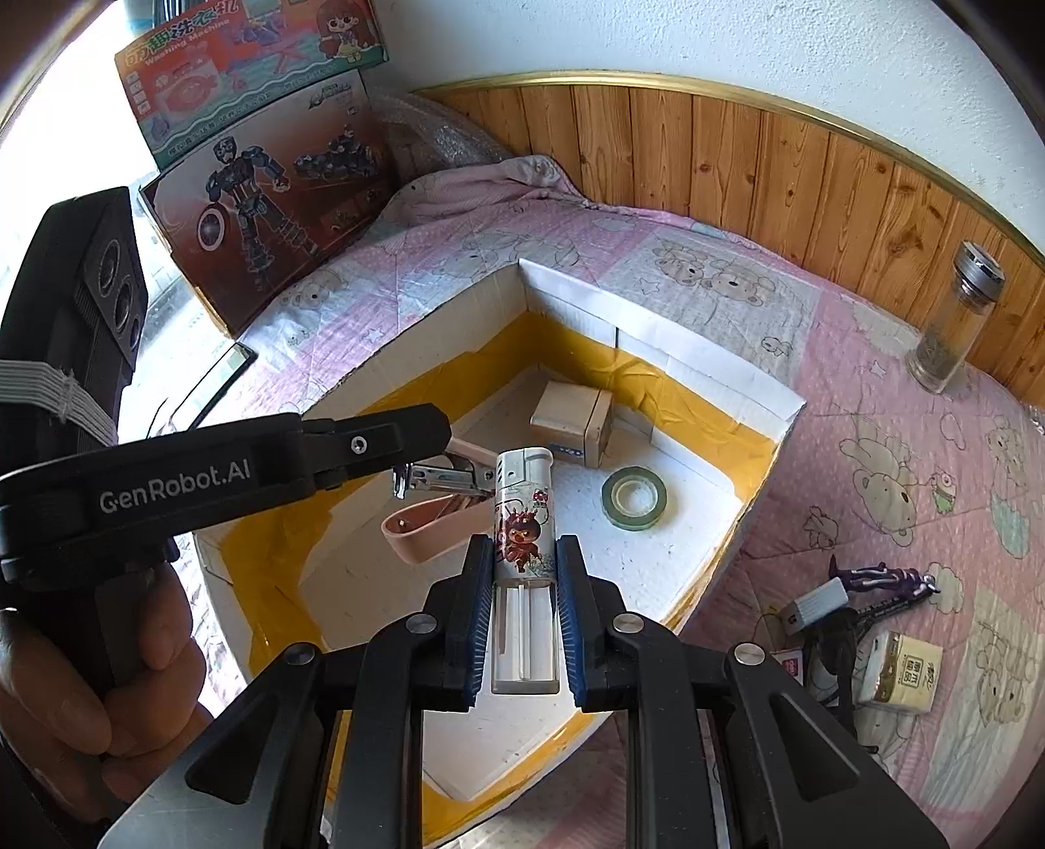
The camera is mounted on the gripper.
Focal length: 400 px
How broad is the cardboard box seen at column 571, row 416?
1) 5.4 centimeters
2) 19.2 centimeters
3) 10.2 centimeters
4) 2.9 centimeters
1
From the camera's point of view, is the lighter or the cardboard box seen at column 571, row 416 farther away?
1) the lighter
2) the cardboard box
2
